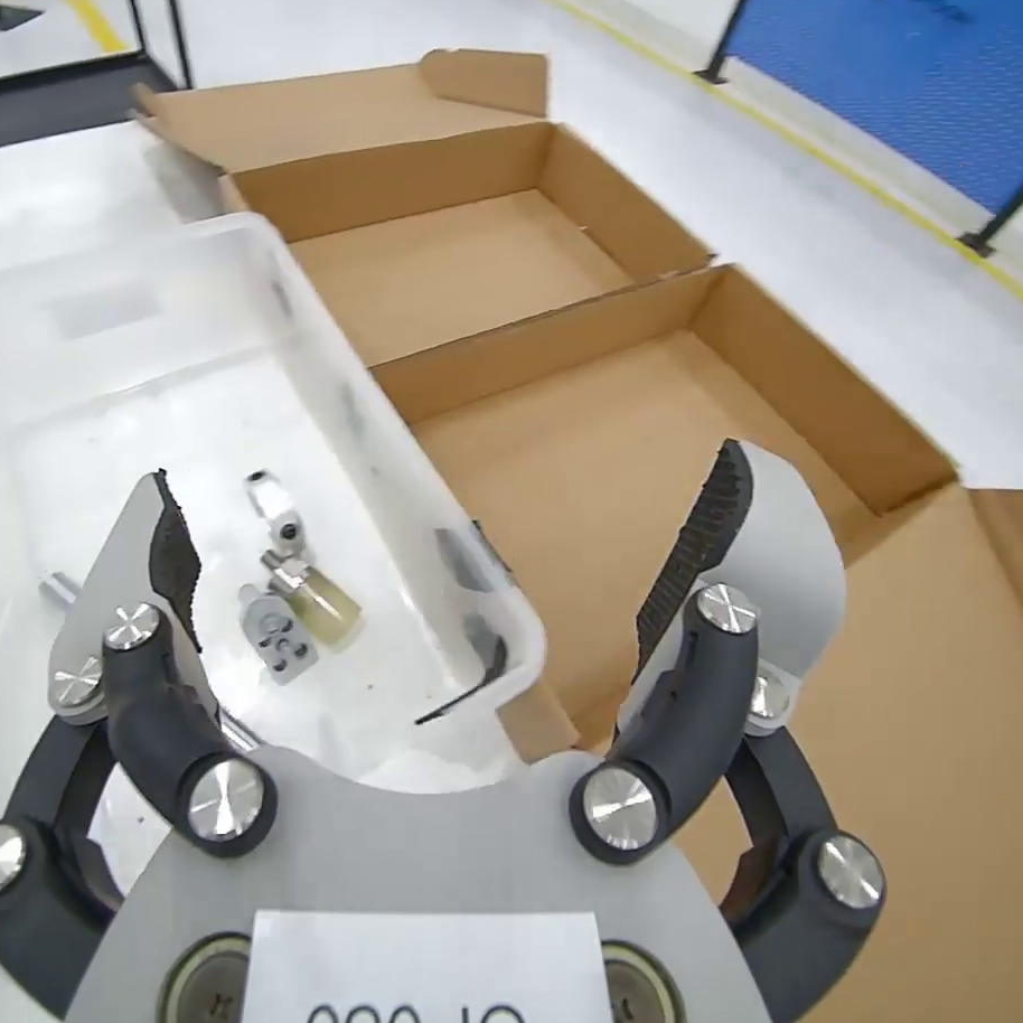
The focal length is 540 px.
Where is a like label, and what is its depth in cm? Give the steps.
Location: (420, 981)
Edges: (246, 977), (604, 977)
Size in pixels = 604 - 246 = 358 px
True size ≈ 3.3 cm
Depth = focal length · true size / size in pixels = 540 · 3.3 / 358 = 5.0 cm
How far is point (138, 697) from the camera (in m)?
0.070
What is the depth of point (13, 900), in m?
0.058
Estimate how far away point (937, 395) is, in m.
1.495
